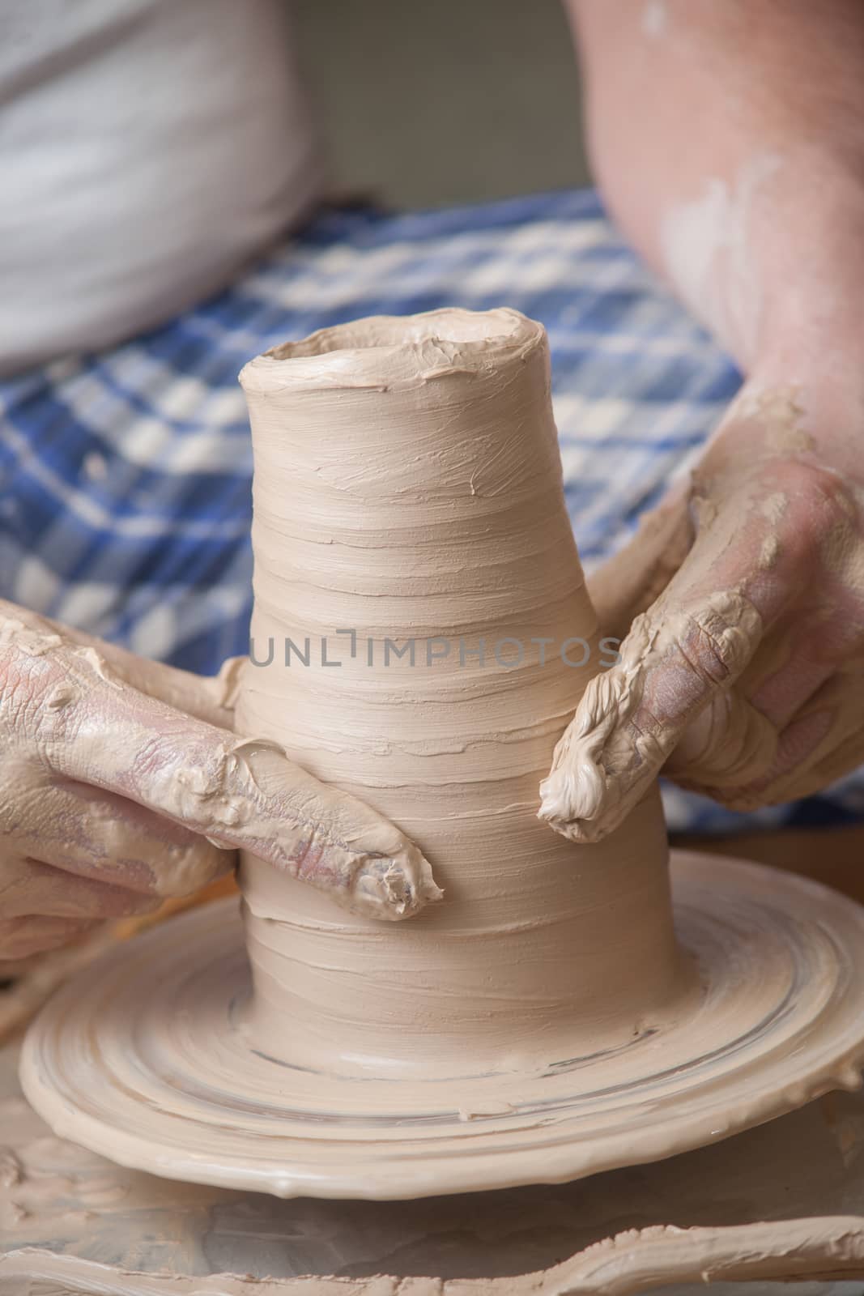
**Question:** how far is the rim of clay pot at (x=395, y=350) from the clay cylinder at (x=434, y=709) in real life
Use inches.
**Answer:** About 3.2 inches.

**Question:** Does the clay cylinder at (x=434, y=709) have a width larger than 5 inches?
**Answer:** No.

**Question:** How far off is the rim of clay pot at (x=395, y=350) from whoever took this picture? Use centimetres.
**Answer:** About 46.0 centimetres.

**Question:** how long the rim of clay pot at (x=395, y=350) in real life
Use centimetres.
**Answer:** About 6.9 centimetres.

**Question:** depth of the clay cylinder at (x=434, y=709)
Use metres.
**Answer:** About 0.474 metres.

